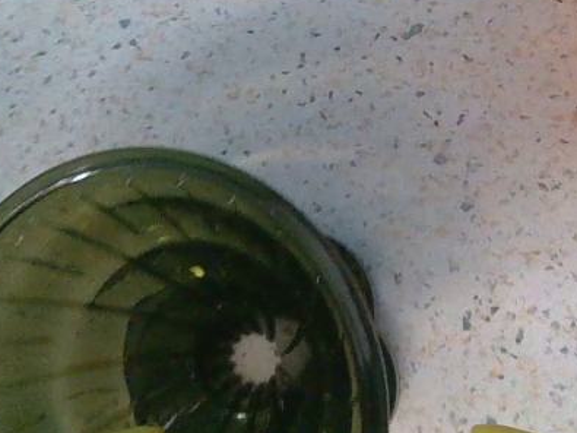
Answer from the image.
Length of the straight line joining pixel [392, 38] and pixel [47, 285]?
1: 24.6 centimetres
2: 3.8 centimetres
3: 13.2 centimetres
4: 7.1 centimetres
3
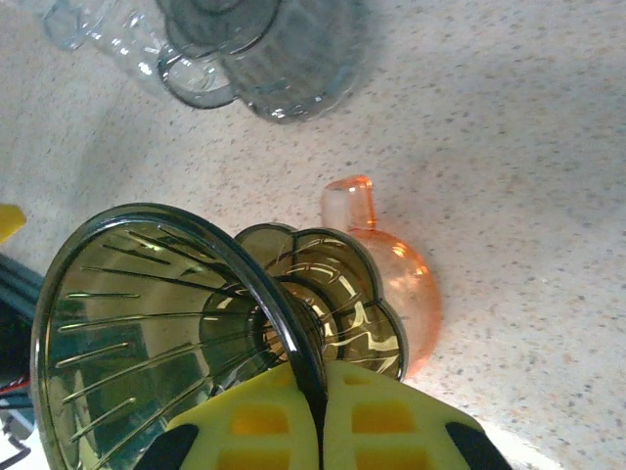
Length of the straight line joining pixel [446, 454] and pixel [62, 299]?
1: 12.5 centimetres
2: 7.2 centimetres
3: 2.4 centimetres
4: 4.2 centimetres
1
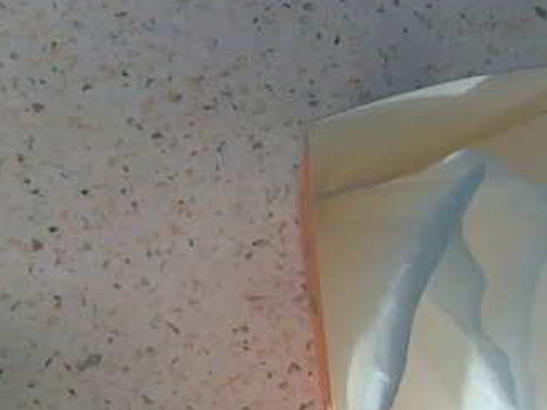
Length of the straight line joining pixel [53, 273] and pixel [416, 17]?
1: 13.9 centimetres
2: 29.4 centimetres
1
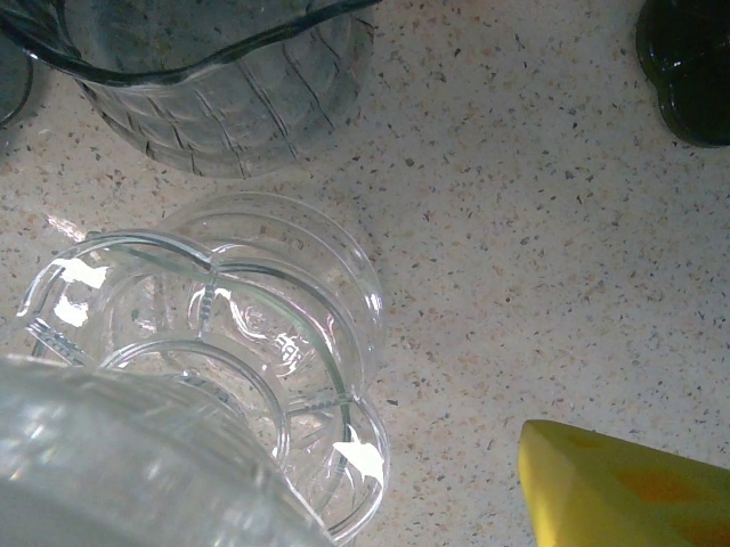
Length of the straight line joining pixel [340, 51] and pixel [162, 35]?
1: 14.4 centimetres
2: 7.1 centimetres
2
